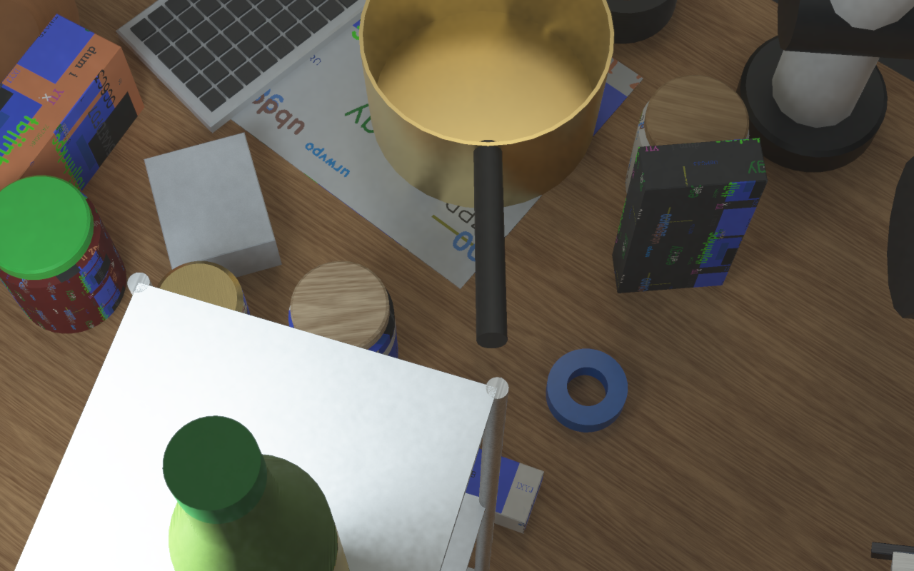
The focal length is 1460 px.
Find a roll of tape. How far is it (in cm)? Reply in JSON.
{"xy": [597, 370], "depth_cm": 113.7}
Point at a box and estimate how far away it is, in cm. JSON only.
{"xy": [213, 206], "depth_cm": 115.7}
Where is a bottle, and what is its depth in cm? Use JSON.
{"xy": [243, 505], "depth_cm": 44.7}
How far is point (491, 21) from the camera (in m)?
1.276
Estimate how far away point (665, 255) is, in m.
1.118
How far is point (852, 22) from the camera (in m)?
1.044
